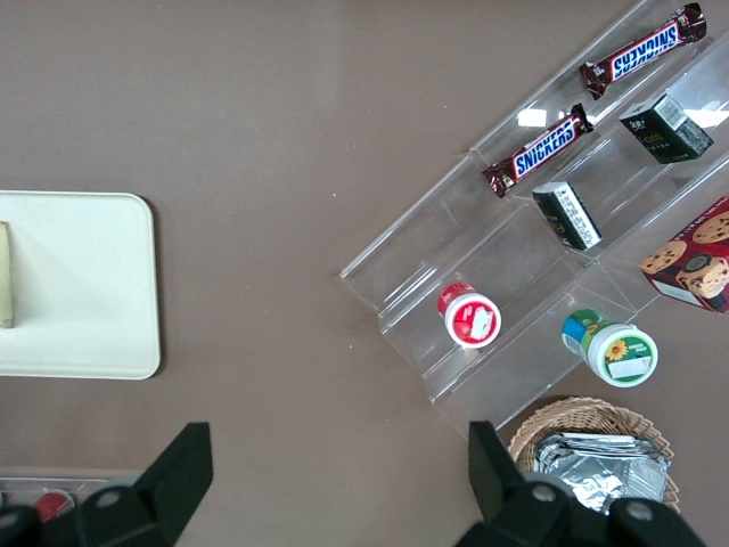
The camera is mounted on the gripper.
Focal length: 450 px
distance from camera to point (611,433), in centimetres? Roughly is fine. Depth: 61 cm.
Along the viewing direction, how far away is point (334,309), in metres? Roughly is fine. It's 0.62 m away.
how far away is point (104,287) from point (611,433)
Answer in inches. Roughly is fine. 28 in or so.
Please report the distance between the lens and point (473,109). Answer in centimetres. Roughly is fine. It's 57 cm away.
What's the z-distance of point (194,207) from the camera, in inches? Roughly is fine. Depth: 24 in.
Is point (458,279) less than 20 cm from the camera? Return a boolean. False
